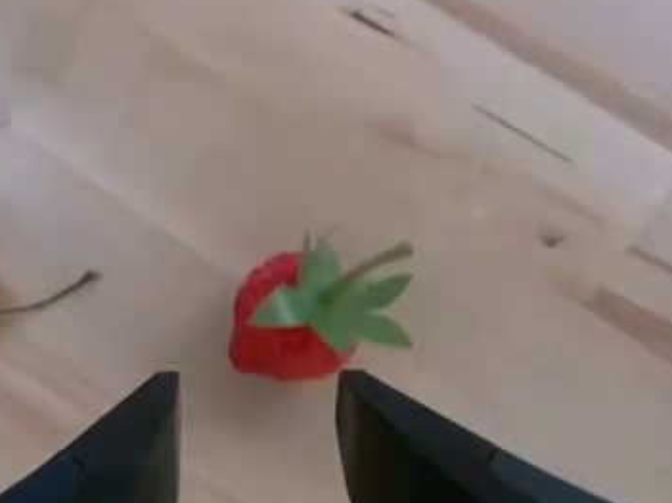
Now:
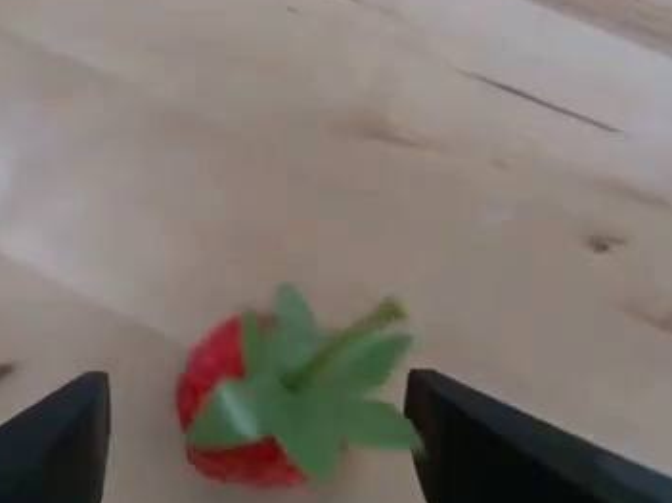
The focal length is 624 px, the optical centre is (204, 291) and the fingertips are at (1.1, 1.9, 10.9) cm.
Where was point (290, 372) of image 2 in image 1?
[323, 289]
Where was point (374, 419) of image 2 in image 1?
[380, 329]
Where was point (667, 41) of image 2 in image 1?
[617, 107]
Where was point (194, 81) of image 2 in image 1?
[267, 79]
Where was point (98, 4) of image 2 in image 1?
[204, 11]
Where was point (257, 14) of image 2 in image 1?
[323, 38]
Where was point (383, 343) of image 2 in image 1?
[392, 277]
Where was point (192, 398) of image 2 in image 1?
[252, 298]
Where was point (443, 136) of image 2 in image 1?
[448, 148]
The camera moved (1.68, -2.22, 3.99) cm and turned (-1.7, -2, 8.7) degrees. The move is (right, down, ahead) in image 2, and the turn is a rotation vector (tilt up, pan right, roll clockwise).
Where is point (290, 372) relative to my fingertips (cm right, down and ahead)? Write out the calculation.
In image 1: (323, 289)
Lens distortion: small
Without the rotation = (323, 289) rotated by (1.7, 2, -8.7) degrees = (343, 251)
Parallax in y = 251 - 372 = -121 px
Pixels from centre = 251 - 291 = -40 px
Depth = (focal length × move down - pixels from centre × move ahead) / parallax = (624 × (-2.22) - (-40) × 3.99) / (-121) = (-1385.28 - (-159.6)) / (-121) = -1225.68 / (-121) = 10.1 cm
Right of the camera = (x - centre x) × depth / focal length = (290 - 204) × 10.1 / 624 = 1.4 cm
Down from the camera = (y - centre y) × depth / focal length = (372 - 291) × 10.1 / 624 = 1.3 cm
Offset = (right, down, depth) - fingertips = (1.4, 1.3, 10.1) - (1.1, 1.9, 10.9) = (0.3, -0.6, -0.8) cm
Between the fingers? yes
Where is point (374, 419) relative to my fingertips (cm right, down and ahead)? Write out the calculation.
In image 1: (380, 329)
Lens distortion: small
Without the rotation = (380, 329) rotated by (1.7, 2, -8.7) degrees = (406, 282)
Parallax in y = 282 - 419 = -137 px
Pixels from centre = 282 - 291 = -9 px
Depth = (focal length × move down - pixels from centre × move ahead) / parallax = (624 × (-2.22) - (-9) × 3.99) / (-137) = (-1385.28 - (-35.91)) / (-137) = -1349.37 / (-137) = 9.8 cm
Right of the camera = (x - centre x) × depth / focal length = (374 - 204) × 9.8 / 624 = 2.7 cm
Down from the camera = (y - centre y) × depth / focal length = (419 - 291) × 9.8 / 624 = 2.0 cm
Offset = (right, down, depth) - fingertips = (2.7, 2.0, 9.8) - (1.1, 1.9, 10.9) = (1.6, 0.1, -1.1) cm
Between the fingers? yes
